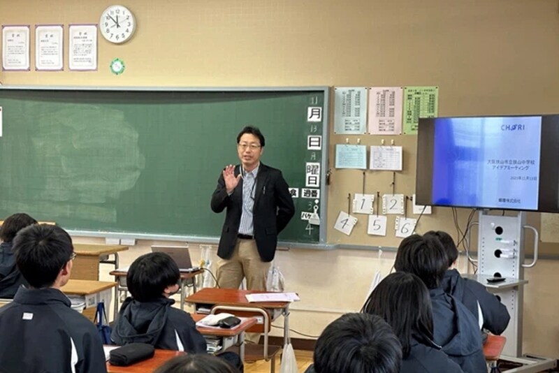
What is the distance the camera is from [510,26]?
5371 millimetres

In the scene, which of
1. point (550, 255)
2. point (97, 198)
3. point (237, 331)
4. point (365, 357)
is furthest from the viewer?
point (97, 198)

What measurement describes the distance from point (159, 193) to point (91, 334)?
372cm

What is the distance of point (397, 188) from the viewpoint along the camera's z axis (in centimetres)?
562

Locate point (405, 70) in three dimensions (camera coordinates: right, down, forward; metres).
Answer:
(1.00, -0.92, 5.57)

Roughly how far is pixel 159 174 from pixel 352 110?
1.76 metres

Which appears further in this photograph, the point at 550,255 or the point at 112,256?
the point at 112,256

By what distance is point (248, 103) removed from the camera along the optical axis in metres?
5.90

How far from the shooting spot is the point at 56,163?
6.31m

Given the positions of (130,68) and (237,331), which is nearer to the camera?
(237,331)

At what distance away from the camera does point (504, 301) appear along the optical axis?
194 inches

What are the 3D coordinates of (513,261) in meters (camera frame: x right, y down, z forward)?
(1.62, 0.52, 4.89)

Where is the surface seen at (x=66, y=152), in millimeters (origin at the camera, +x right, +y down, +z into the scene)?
(-1909, -303, 6289)

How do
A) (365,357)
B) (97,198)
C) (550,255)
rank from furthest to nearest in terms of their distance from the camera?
(97,198)
(550,255)
(365,357)

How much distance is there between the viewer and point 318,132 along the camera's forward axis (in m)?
5.72

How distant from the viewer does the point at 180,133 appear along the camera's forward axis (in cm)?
604

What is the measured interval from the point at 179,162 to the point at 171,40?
1.06 meters

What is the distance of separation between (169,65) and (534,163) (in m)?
3.15

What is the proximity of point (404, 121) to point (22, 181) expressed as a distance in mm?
3456

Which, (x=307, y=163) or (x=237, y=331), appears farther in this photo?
(x=307, y=163)

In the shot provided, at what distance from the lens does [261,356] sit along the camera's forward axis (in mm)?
4219

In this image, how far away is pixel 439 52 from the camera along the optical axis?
552 cm

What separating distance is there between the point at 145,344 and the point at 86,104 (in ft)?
12.5
